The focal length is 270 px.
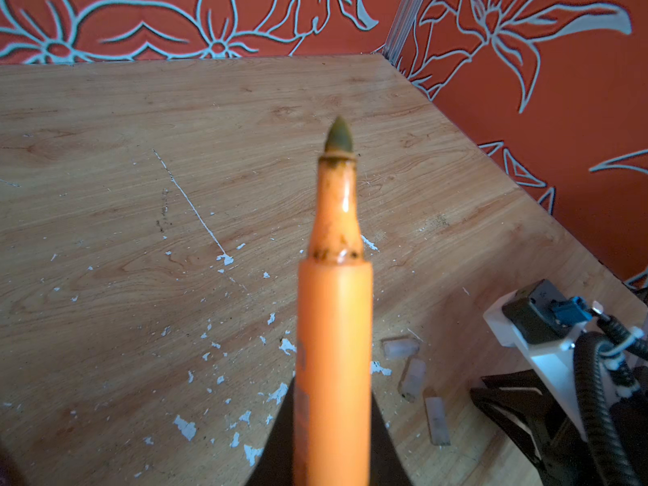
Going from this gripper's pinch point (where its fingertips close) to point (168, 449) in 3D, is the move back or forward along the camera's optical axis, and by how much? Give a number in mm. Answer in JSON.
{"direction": "forward", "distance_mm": 110}

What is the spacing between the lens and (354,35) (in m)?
0.639

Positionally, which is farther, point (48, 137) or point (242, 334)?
point (48, 137)

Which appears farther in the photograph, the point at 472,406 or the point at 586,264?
the point at 586,264

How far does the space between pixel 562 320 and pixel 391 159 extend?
1.086 feet

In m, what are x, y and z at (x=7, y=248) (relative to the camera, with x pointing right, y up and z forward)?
(-0.284, -0.004, 0.244)

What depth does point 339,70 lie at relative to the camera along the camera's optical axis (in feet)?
1.889

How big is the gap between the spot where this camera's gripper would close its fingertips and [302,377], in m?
0.050

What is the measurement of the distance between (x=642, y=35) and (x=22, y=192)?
2.738ft

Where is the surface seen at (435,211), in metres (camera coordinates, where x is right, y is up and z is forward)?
(0.174, 0.046, 0.423)

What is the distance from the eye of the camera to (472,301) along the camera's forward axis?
0.352 m

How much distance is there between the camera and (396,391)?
27.1 cm

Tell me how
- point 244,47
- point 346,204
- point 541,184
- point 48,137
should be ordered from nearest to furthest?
point 346,204 → point 48,137 → point 244,47 → point 541,184

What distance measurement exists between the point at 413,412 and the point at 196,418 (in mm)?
193

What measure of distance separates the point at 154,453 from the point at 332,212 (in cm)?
24.6

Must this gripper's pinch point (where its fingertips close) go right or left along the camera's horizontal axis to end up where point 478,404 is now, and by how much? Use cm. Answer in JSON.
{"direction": "right", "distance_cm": 15.6}

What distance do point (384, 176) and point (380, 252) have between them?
14.0 centimetres

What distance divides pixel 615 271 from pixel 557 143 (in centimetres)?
25.4

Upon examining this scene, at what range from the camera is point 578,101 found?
1.586 ft

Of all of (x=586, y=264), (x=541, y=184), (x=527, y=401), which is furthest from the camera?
(x=541, y=184)

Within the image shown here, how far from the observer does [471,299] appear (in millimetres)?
352

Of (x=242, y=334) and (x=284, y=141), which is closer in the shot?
(x=242, y=334)

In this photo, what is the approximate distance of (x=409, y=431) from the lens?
0.256 m

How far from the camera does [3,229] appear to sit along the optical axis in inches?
9.84

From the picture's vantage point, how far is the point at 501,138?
601 millimetres

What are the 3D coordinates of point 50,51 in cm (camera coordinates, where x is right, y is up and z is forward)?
(-39.6, 25.8, 38.4)

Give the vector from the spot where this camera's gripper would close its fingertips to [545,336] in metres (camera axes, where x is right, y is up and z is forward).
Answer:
(0.153, -0.012, 0.093)
